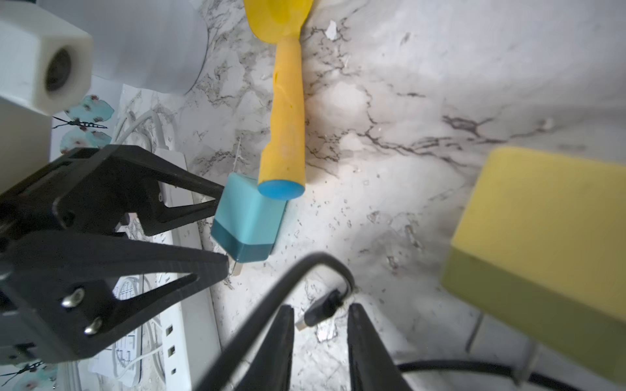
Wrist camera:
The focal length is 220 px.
(1) how far apart pixel [441, 85] and pixel [515, 35]
Give it in cm. Round it.
Solution: 3 cm.
(2) What distance separates pixel [108, 43] from pixel [211, 137] in cm? Round it.
Solution: 11 cm.
(3) Which has more distance from the camera: pixel [219, 147] or pixel [515, 35]?
Solution: Pixel [219, 147].
(4) Would you say pixel [108, 43] or pixel [252, 346] is farther from the camera?
Solution: Pixel [108, 43].
(5) Check: pixel [211, 137] nearer than 9 cm to camera? (Y/N)
Solution: N.
(6) how far away is pixel [110, 21] from the camera in this shot
Give it in cm. Round it.
Solution: 18 cm.
